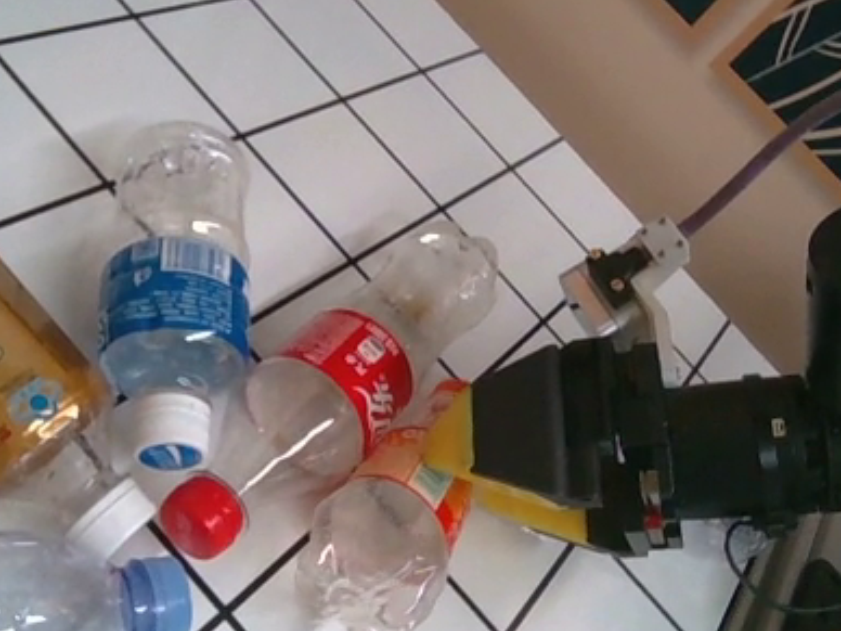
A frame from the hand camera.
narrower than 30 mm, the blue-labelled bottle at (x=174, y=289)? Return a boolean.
false
